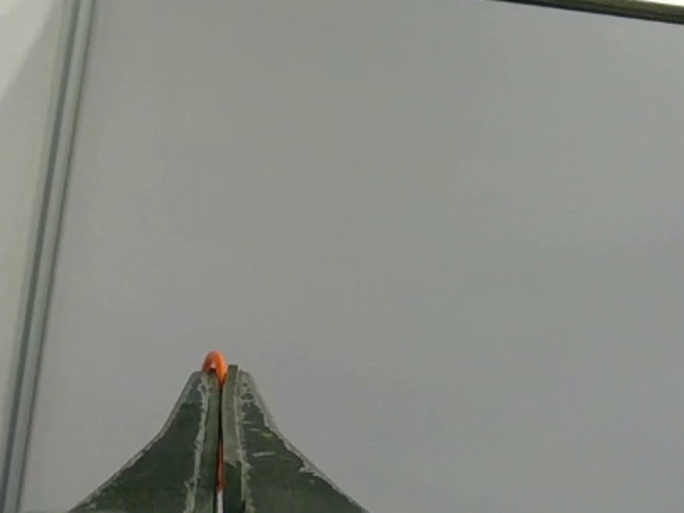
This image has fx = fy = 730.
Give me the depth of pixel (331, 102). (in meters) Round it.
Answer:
about 0.81 m
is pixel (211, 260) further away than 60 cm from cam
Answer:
yes
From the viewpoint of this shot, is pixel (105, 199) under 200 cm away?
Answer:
yes
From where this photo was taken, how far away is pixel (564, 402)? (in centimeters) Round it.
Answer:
about 80 cm
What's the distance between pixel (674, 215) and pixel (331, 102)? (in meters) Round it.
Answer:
about 0.36 m
